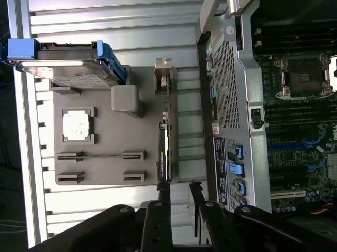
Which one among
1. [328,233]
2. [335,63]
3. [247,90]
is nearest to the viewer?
[247,90]

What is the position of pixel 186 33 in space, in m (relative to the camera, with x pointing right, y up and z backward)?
(0.034, 0.171, -0.370)

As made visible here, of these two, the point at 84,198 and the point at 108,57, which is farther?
the point at 84,198

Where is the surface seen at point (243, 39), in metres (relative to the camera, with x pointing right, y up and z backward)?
(0.080, 0.096, -0.219)

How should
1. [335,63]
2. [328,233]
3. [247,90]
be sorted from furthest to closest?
[335,63] > [328,233] > [247,90]

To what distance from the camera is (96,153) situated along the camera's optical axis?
1.201 feet

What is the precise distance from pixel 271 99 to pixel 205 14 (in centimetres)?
18.1

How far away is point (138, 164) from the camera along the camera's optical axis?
0.365m

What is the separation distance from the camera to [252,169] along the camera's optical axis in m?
0.205

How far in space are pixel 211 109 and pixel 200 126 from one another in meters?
0.041

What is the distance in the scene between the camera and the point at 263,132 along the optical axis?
0.205m

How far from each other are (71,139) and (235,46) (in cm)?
29.0

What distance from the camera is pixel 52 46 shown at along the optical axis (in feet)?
0.707

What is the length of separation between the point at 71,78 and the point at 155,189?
0.750 ft

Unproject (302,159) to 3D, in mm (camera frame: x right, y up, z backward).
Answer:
(235, -54, -356)

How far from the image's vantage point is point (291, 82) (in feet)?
1.159

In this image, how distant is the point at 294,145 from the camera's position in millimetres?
352

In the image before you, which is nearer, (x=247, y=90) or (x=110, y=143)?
(x=247, y=90)

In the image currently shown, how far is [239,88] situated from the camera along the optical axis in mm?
222

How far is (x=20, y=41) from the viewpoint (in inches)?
8.27

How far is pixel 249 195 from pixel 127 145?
0.724 ft

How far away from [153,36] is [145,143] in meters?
0.195
